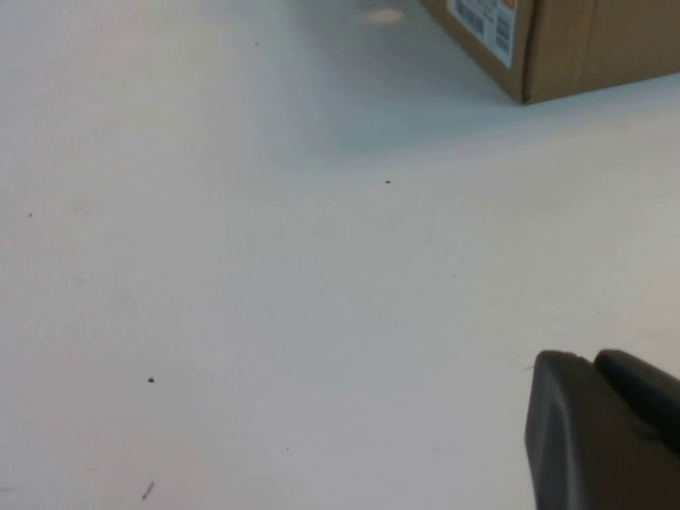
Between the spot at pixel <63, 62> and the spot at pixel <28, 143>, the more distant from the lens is the spot at pixel <63, 62>.
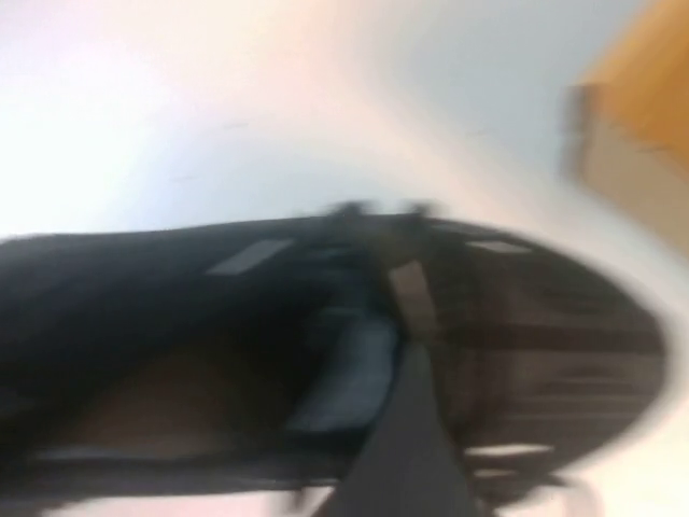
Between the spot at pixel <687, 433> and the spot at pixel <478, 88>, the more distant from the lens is the spot at pixel <478, 88>.
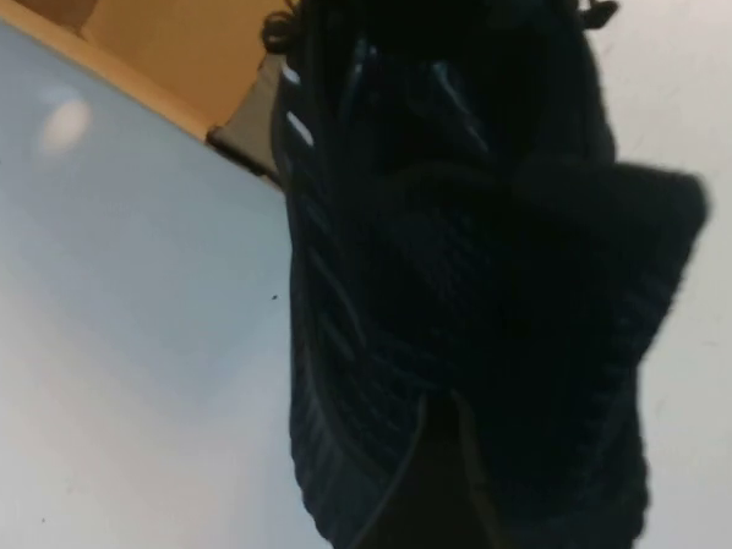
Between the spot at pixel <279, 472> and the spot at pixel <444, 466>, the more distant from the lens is the spot at pixel <279, 472>.
